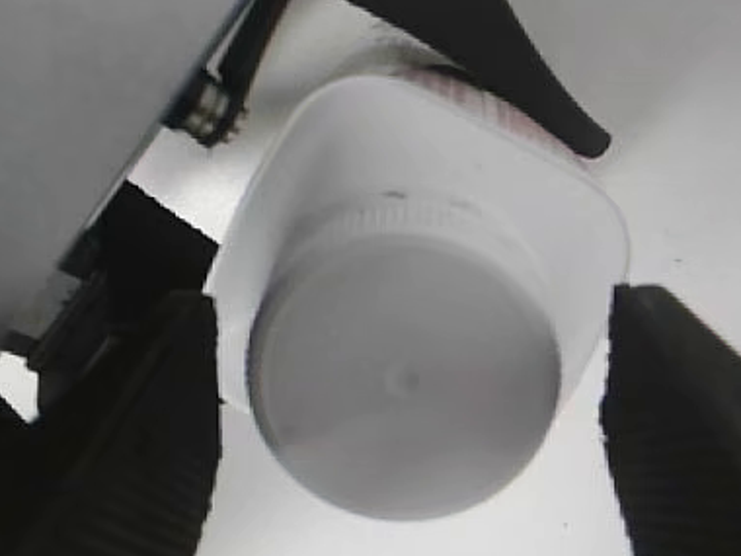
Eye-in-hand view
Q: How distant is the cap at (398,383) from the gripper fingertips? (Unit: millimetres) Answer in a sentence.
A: Distance from the claw tips to the cap at (398,383) is estimated at 4 millimetres.
